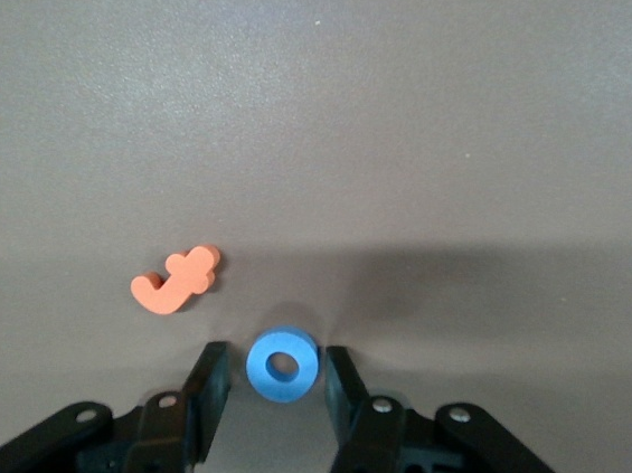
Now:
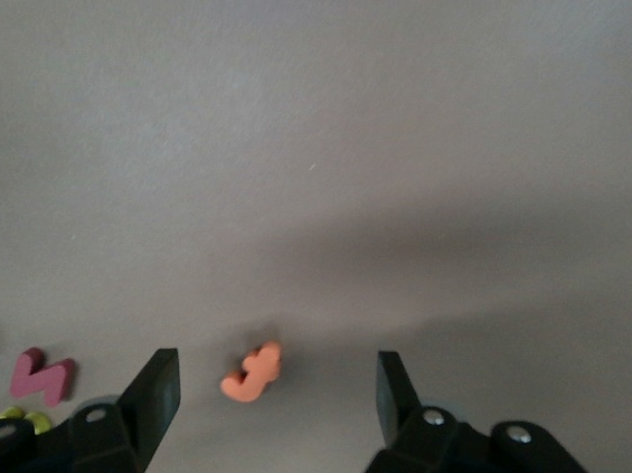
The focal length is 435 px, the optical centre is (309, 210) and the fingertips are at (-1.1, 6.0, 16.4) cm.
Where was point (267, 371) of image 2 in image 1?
[194, 279]
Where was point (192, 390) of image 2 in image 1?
[95, 283]
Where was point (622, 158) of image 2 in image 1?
out of view
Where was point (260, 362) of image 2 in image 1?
[188, 265]
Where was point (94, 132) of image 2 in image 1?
out of view
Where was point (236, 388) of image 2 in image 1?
[150, 293]
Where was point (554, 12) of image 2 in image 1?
out of view
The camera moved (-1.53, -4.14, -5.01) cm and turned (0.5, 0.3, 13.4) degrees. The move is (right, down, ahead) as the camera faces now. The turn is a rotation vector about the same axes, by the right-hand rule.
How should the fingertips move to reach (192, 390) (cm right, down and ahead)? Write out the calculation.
Match in image 1: (95, 283)
Lens distortion: small
Without the rotation = (95, 283) rotated by (-0.5, -0.3, -13.4) degrees = (115, 335)
Disparity in x = 115 - 192 = -77 px
Pixels from centre = 115 - 309 = -194 px
Depth = (focal length * move right - pixels from centre * move ahead) / disparity = (435 * (-1.53) - (-194) * (-5.01)) / (-77) = (-665.55 - 971.94) / (-77) = -1637.49 / (-77) = 21.3 cm
Right of the camera = (x - centre x) * depth / focal length = (192 - 309) * 21.3 / 435 = -5.7 cm
Down from the camera = (y - centre y) * depth / focal length = (390 - 210) * 21.3 / 435 = 8.8 cm
From the fingertips = (right, down, depth) - fingertips = (-5.7, 8.8, 21.3) - (-1.1, 6.0, 16.4) = (-4.6, 2.8, 4.9) cm
If I closed now, would that point be between the fingertips? no
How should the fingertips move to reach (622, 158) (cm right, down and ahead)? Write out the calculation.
Match in image 1: out of view, so can't triangulate
Estimated depth: about 19.5 cm
Right of the camera: about 14.2 cm
Down from the camera: about -2.4 cm
From the fingertips = (right, down, depth) - fingertips = (14.2, -2.4, 19.5) - (-1.1, 6.0, 16.4) = (15.3, -8.4, 3.1) cm
If I closed now, would that point be between the fingertips? no
